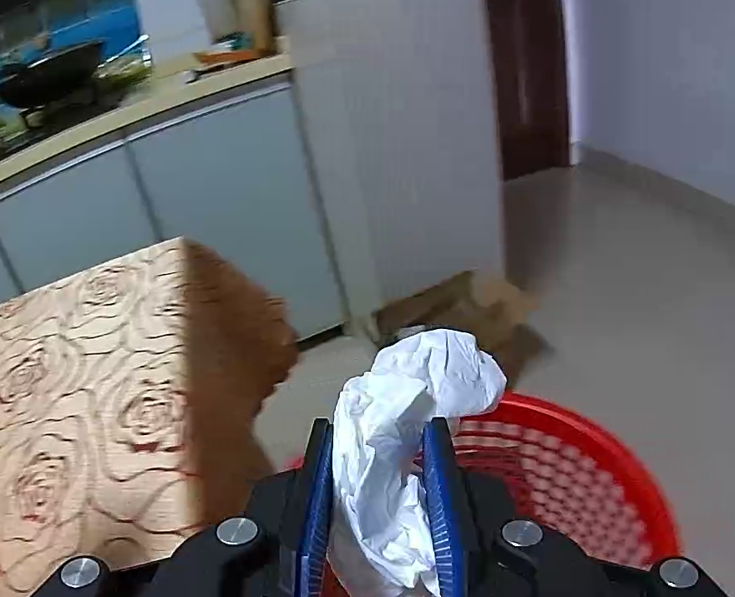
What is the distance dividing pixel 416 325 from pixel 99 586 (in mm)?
1073

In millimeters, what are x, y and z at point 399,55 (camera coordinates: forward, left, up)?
(854, -56, 438)

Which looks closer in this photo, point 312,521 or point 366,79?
point 312,521

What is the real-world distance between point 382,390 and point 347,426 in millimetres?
15

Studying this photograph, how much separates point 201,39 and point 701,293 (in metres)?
1.721

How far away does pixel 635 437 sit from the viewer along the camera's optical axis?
0.988 metres

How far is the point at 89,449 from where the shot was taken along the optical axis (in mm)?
293

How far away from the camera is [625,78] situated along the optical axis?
179.5cm

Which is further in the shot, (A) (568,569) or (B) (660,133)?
(B) (660,133)

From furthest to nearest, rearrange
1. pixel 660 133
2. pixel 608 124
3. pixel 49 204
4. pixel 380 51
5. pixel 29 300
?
pixel 608 124 → pixel 660 133 → pixel 49 204 → pixel 380 51 → pixel 29 300

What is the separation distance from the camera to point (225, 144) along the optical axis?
106.6cm

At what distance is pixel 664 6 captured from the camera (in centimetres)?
144.2

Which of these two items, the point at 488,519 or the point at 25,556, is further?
the point at 25,556

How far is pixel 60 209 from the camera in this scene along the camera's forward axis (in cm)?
96.4

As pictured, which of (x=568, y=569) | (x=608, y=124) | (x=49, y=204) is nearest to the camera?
(x=568, y=569)

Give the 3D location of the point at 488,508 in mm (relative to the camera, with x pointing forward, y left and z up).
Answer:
(86, -22, -38)

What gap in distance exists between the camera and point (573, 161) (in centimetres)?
225.6

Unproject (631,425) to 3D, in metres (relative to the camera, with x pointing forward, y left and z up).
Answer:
(1.015, -0.589, -0.281)

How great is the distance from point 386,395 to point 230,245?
1113 mm

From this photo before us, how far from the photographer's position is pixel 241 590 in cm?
6.7

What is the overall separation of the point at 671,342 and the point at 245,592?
1393 mm

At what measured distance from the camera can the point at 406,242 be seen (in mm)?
1056

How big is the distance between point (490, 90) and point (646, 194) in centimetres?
130.8
